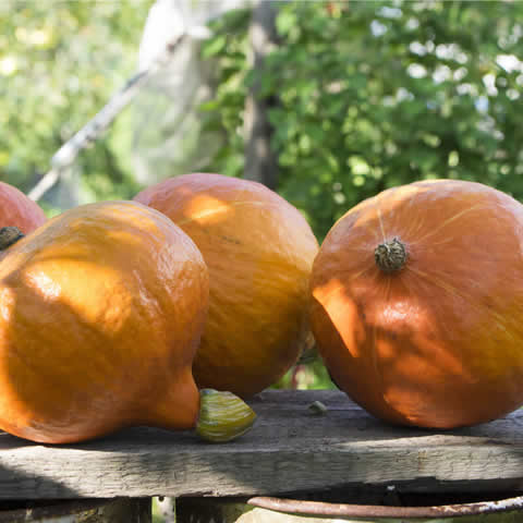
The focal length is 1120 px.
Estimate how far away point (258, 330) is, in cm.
92.8
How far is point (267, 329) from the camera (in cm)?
93.2
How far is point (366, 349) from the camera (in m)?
0.861
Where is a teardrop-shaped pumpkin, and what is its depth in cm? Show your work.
Location: (244, 276)
Edges: (220, 175), (268, 385)
Span in the image = √((268 − 220)² + (385 − 175)²) = 215 px
Real span ≈ 18.0 cm
Distance = focal length × real span / span in the image = 1120 × 18.0 / 215 = 93.8 cm
